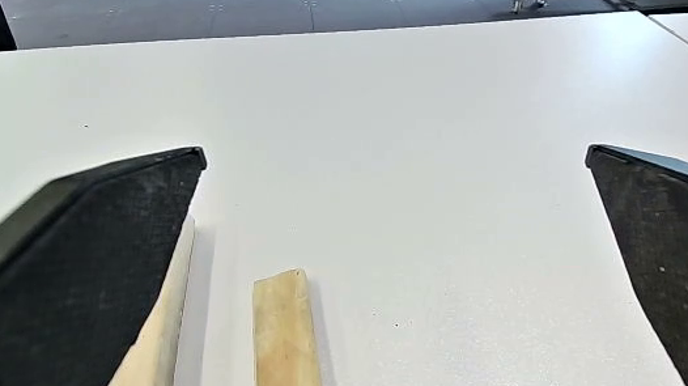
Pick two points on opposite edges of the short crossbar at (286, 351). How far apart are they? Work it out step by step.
Physical size ≈ 2.7 cm
Endpoints: (255, 353), (316, 350)
Size in the image = √((316 - 255)² + (353 - 350)²) = 61 px
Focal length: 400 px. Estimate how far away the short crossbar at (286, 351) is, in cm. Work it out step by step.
Distance = focal length × physical size / size in the image = 400 × 2.7 / 61 = 17.7 cm
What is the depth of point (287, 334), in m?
0.18
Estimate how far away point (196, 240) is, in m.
0.23
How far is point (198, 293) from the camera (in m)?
0.20
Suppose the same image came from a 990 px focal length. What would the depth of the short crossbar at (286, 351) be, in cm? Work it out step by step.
Distance = focal length × physical size / size in the image = 990 × 2.7 / 61 = 43.8 cm
